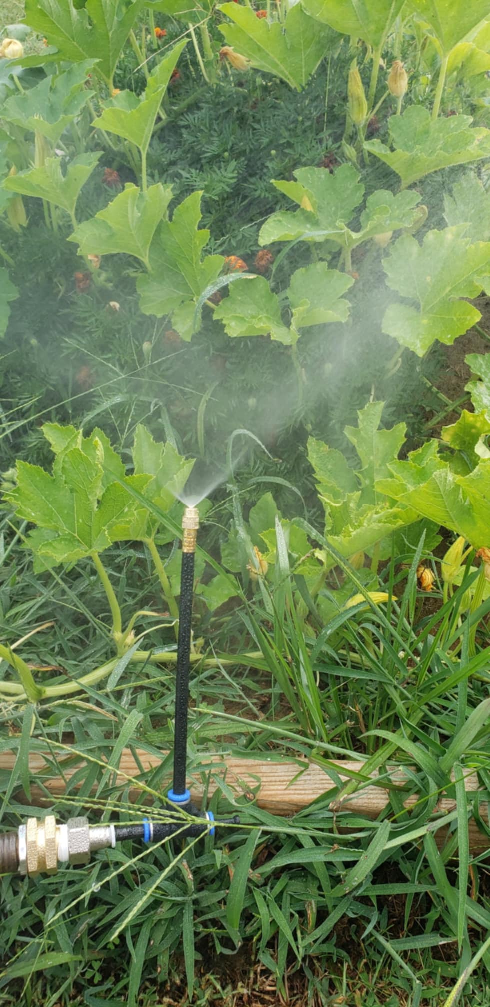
Report the longest visible dimension of the wilted yellow flower near [356, 97].
a) 11 cm
b) 7 cm
c) 4 cm
b
Checking: how far is the large green leaf near [336, 209] from my camera right now?
a) 148 cm
b) 102 cm
b
